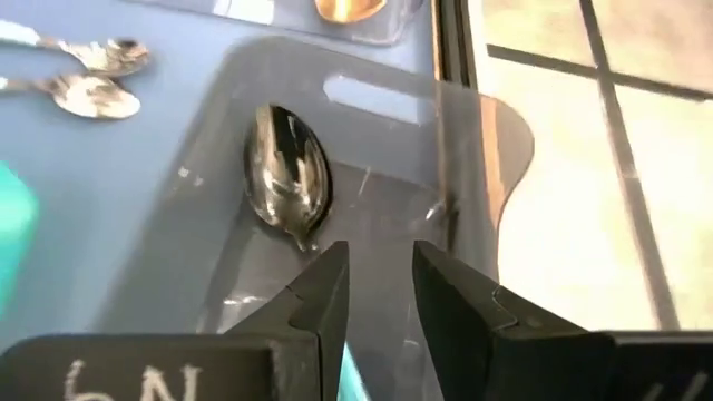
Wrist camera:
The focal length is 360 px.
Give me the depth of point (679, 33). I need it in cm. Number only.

182.0

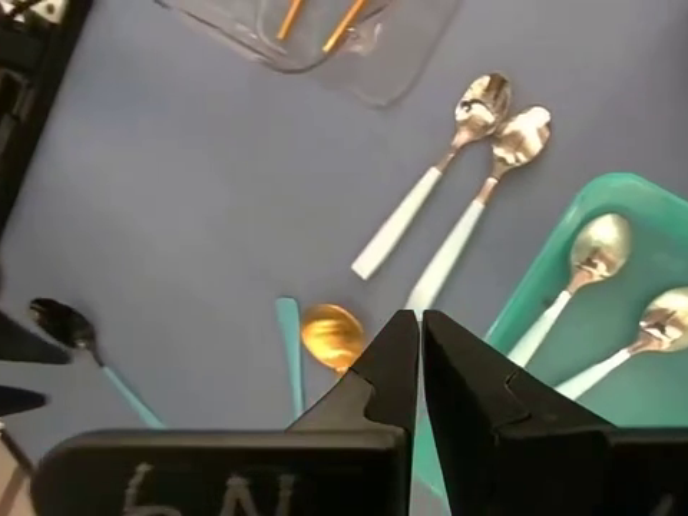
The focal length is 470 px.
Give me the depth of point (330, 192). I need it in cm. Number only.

33.9

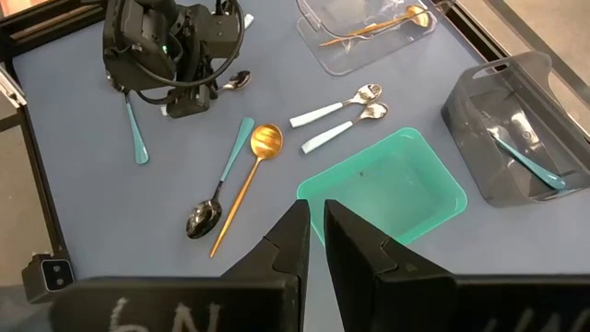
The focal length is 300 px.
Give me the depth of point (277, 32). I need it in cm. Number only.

53.7

